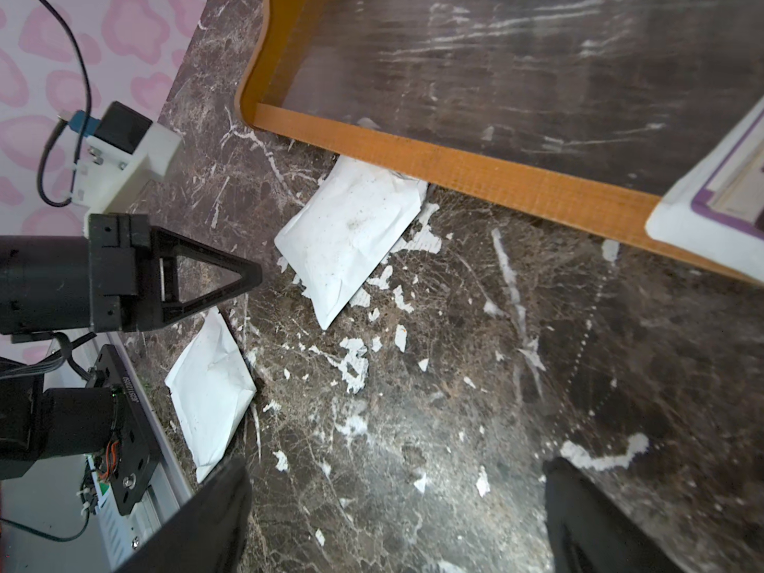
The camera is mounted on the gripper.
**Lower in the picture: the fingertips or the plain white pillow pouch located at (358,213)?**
the fingertips

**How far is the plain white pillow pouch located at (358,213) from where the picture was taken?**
roughly 260 millimetres

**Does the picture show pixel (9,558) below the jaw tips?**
yes

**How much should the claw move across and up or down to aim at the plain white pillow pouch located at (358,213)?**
29 millimetres to the left, then 12 millimetres up

